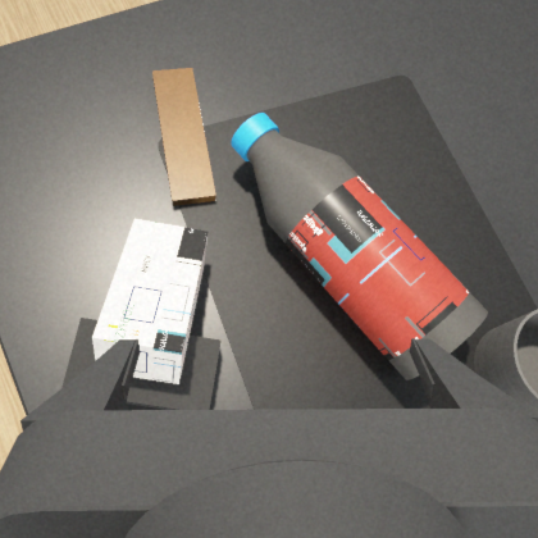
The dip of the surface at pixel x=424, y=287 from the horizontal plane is 2°.
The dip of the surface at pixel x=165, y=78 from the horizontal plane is 0°.
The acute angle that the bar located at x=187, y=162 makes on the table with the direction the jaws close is 79°.
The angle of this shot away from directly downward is 20°.
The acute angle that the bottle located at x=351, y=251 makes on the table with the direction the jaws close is 50°.
